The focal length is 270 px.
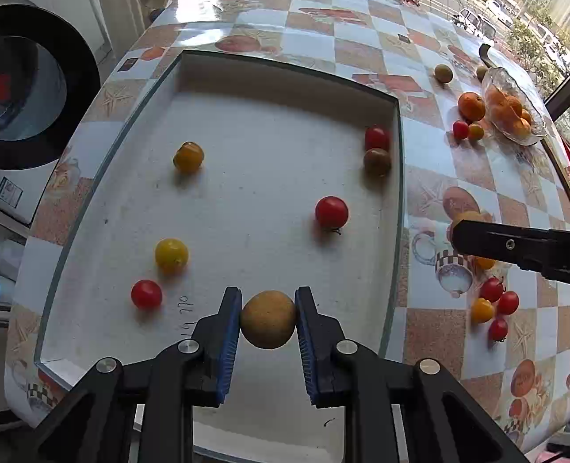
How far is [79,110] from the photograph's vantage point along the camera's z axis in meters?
0.44

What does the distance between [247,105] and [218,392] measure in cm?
22.6

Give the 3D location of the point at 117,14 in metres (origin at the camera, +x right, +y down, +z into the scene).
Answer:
(-0.630, -0.837, 0.645)

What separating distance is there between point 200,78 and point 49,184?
0.18 meters

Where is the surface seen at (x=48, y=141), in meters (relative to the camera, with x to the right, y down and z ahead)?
(-0.604, -0.229, 0.477)

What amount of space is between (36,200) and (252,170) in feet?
3.08

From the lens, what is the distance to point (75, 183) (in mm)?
186

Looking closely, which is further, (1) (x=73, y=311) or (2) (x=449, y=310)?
(2) (x=449, y=310)

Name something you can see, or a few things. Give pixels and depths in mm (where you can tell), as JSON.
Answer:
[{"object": "washing machine", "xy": [1, 91]}, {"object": "tan round fruit", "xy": [268, 319], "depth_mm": 104}, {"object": "shallow grey-rimmed tray", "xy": [397, 232], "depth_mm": 169}]

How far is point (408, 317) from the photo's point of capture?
185 millimetres

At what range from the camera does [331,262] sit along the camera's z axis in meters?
0.19

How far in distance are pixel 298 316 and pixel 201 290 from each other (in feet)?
0.28

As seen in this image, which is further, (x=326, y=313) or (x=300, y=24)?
(x=300, y=24)

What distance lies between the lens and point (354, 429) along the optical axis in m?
0.05

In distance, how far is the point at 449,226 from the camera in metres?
0.21

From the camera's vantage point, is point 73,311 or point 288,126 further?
point 288,126

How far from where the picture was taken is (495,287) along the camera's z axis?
18.4 centimetres

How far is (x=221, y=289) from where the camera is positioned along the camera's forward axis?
0.562ft
